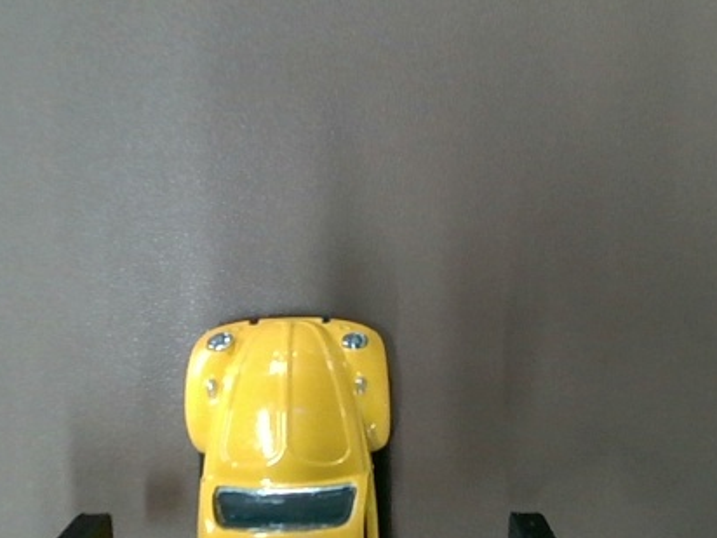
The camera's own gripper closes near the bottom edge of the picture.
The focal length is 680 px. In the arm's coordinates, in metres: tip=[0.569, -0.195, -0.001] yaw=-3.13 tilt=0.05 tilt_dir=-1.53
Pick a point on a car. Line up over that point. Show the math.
Car: at (289, 511)
Where the gripper would land: (312, 527)
Offset right in the picture ≈ -0.003 m
Offset up in the picture ≈ 0.014 m
Picture right, in the arm's axes = (cos(yaw), sin(yaw)) = (cos(-3.13), sin(-3.13)) = (-1.000, -0.012)
Picture up, in the arm's axes = (-sin(yaw), cos(yaw)) = (0.012, -1.000)
Move = offset right × picture right + offset up × picture up = -0.003 × (-1.000, -0.012) + 0.014 × (0.012, -1.000) = (0.003, -0.014) m
Target = tip + move = (0.569, -0.195) + (0.003, -0.014) = (0.572, -0.209) m
Distance to move = √(0.003² + (-0.014)²) = 0.014 m
Already lined up (within 0.02 m)? 0.014 < 0.02, so yes
